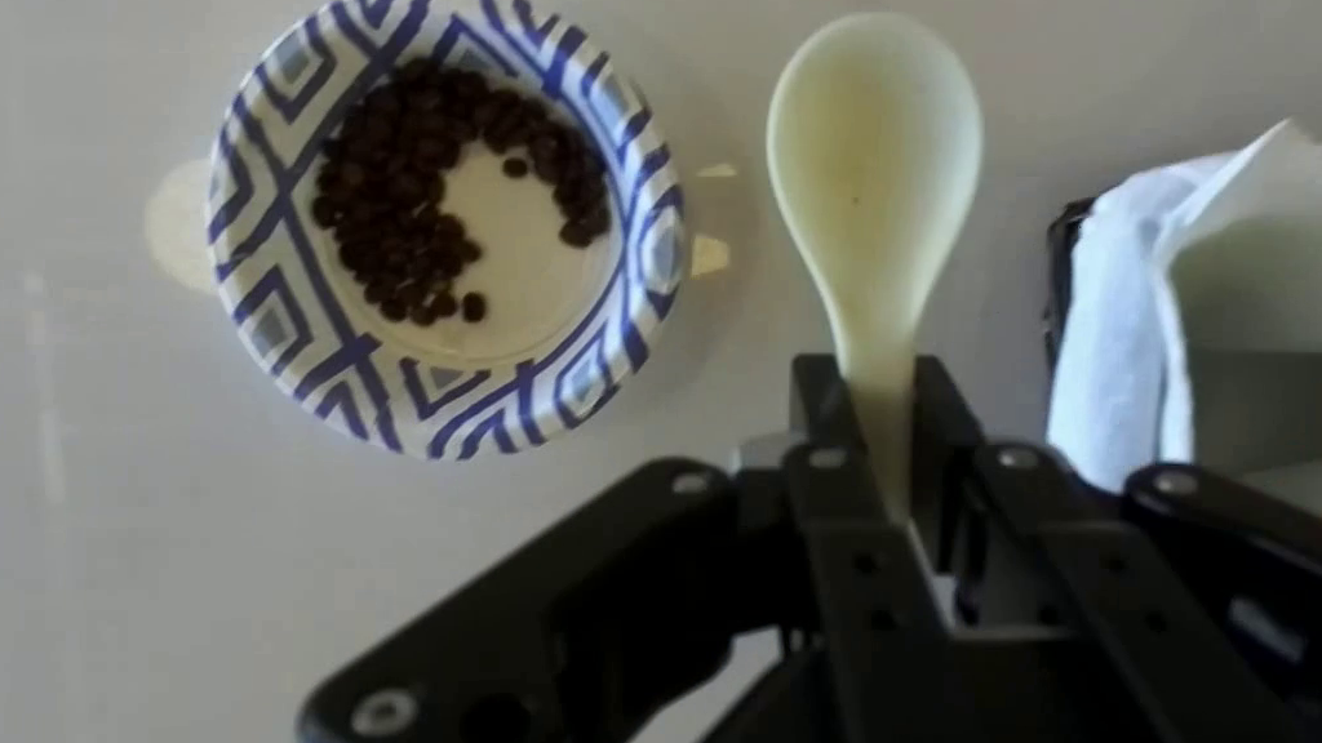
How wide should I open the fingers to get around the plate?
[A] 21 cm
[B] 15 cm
B

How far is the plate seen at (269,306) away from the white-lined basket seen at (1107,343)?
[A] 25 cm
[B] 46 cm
A

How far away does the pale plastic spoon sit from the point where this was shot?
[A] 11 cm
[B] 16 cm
B

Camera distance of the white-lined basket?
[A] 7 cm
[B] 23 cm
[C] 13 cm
B

